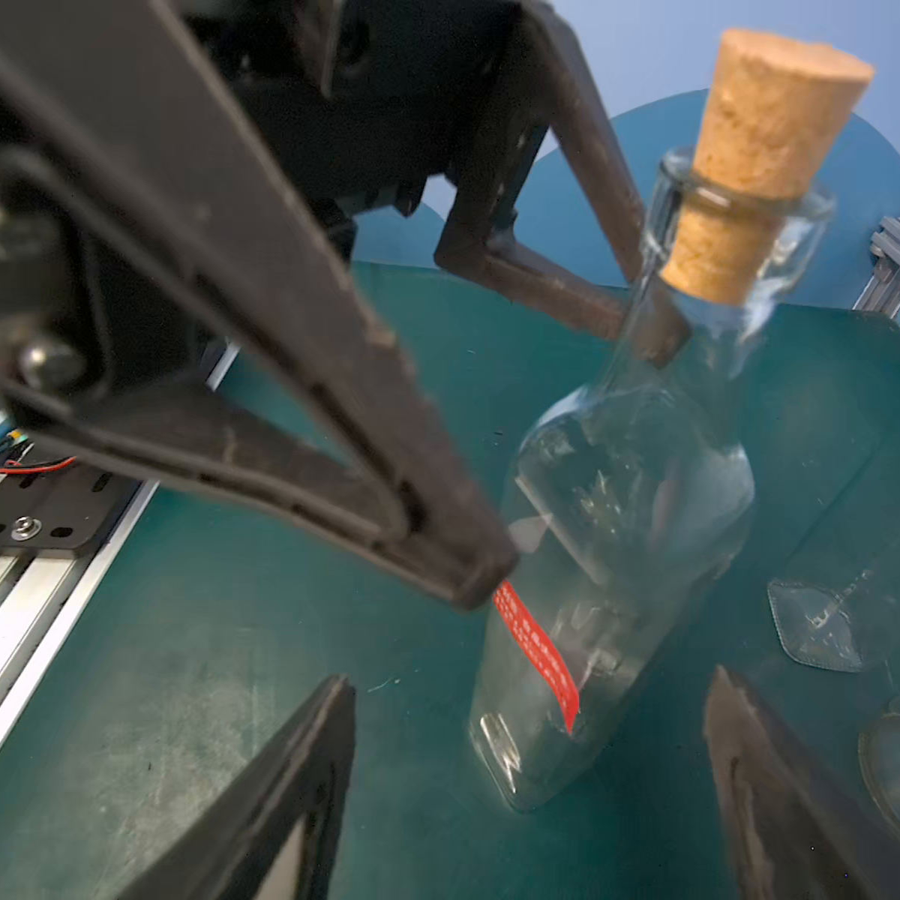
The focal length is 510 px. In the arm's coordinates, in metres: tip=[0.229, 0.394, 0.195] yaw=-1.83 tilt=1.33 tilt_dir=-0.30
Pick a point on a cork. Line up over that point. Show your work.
Cork: at (766, 118)
Where the gripper would land: (451, 897)
Error right in the picture ≈ 0.024 m
Error up in the picture ≈ 0.052 m
Picture right, in the arm's axes = (cos(yaw), sin(yaw)) = (cos(-1.83), sin(-1.83)) = (-0.256, -0.967)
Picture up, in the arm's axes = (-sin(yaw), cos(yaw)) = (0.967, -0.256)
Move = error right × picture right + error up × picture up = 0.024 × (-0.256, -0.967) + 0.052 × (0.967, -0.256) = (0.044, -0.037) m
New position = tip + move = (0.229, 0.394) + (0.044, -0.037) = (0.273, 0.357) m
Distance to move = √(0.044² + (-0.037)²) = 0.057 m
Already lined up (within 0.02 m)? 0.057 ≥ 0.02, so no
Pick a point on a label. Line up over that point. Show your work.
Label: at (537, 650)
Where the gripper would land: (451, 897)
Error right in the picture ≈ 0.013 m
Error up in the picture ≈ 0.037 m
Picture right, in the arm's axes = (cos(yaw), sin(yaw)) = (cos(-1.83), sin(-1.83)) = (-0.256, -0.967)
Picture up, in the arm's axes = (-sin(yaw), cos(yaw)) = (0.967, -0.256)
Move = error right × picture right + error up × picture up = 0.013 × (-0.256, -0.967) + 0.037 × (0.967, -0.256) = (0.032, -0.022) m
New position = tip + move = (0.229, 0.394) + (0.032, -0.022) = (0.261, 0.372) m
Distance to move = √(0.032² + (-0.022)²) = 0.039 m
Already lined up (within 0.02 m)? 0.039 ≥ 0.02, so no
